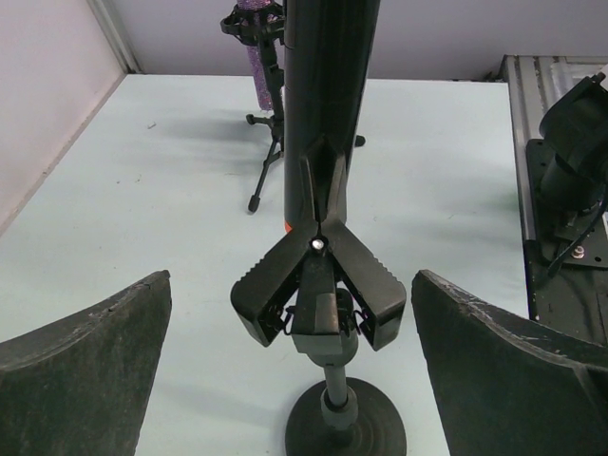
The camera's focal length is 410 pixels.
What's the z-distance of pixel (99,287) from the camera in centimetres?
About 51.1 centimeters.

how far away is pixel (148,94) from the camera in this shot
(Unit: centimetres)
About 76.1 centimeters.

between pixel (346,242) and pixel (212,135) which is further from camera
Pixel (212,135).

